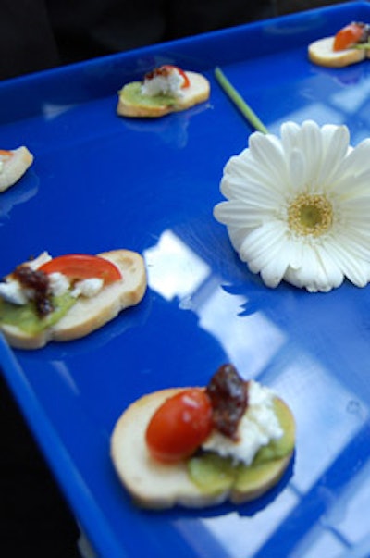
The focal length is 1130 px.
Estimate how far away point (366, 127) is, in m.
0.540
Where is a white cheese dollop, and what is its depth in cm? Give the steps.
Position in the image: (249, 427)
Opposite edges: (226, 456), (274, 394)
Size in pixels = sqrt((274 - 226)**2 + (456 - 394)**2) = 78 px
Actual size ~ 2.5 cm
Depth = focal length * actual size / size in pixels = 1130 * 2.5 / 78 = 36.2 cm
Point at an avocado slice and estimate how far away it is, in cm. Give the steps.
Position in the image: (241, 474)
Opposite edges: (198, 487), (294, 435)
Size in pixels = sqrt((294 - 198)**2 + (487 - 435)**2) = 109 px
Actual size ~ 3.5 cm
Depth = focal length * actual size / size in pixels = 1130 * 3.5 / 109 = 36.3 cm
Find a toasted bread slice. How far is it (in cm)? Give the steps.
Position in the image: (174, 477)
Opposite edges: (111, 445), (265, 491)
Size in pixels = sqrt((265 - 111)**2 + (491 - 445)**2) = 161 px
Actual size ~ 5.1 cm
Depth = focal length * actual size / size in pixels = 1130 * 5.1 / 161 = 35.8 cm
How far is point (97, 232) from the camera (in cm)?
47.3
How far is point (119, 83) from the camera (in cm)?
57.6
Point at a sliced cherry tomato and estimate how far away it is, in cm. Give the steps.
Position in the image: (82, 267)
Opposite edges: (41, 266), (119, 271)
Size in pixels = sqrt((119 - 41)**2 + (271 - 266)**2) = 78 px
Actual size ~ 3.0 cm
Depth = focal length * actual size / size in pixels = 1130 * 3.0 / 78 = 43.5 cm
